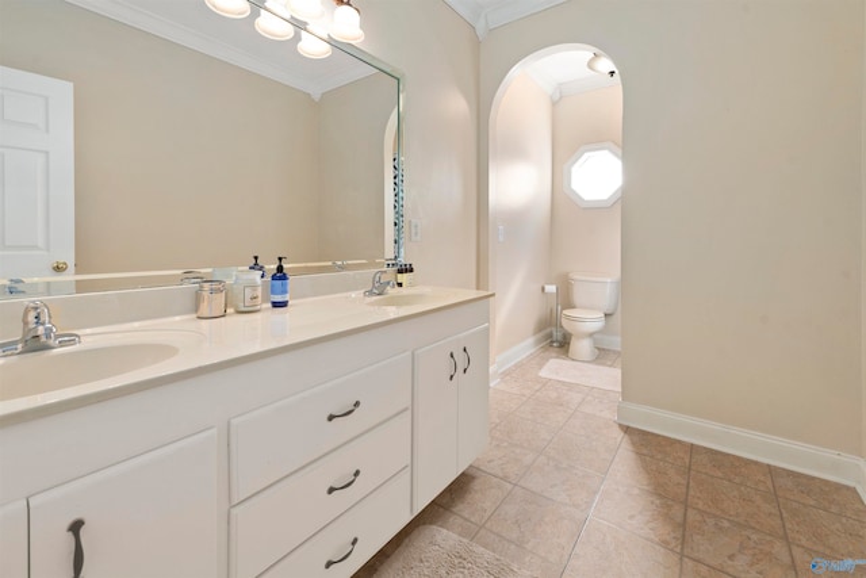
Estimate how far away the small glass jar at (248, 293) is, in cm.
118.9
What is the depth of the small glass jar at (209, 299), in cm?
111.7
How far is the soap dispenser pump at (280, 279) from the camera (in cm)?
129.0
